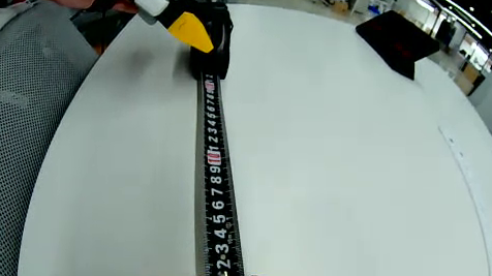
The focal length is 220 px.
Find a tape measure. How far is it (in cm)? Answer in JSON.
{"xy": [222, 254], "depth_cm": 12.5}
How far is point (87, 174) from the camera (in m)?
0.172
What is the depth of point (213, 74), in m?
0.243
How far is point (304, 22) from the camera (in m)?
0.409
